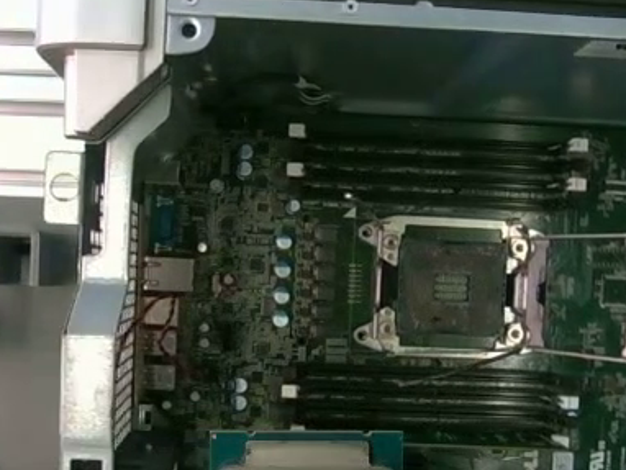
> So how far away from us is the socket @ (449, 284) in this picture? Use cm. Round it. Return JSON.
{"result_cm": 36}
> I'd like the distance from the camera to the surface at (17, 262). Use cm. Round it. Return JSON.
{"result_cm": 34}
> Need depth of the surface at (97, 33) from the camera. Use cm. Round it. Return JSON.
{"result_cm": 20}
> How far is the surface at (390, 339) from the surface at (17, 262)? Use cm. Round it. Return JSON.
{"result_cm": 21}
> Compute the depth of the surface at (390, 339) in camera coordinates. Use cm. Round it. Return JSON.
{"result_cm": 35}
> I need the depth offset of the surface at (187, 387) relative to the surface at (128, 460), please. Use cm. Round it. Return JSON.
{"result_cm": 6}
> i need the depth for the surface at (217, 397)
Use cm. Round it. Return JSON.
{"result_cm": 35}
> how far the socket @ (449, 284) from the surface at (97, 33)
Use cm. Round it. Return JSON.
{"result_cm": 23}
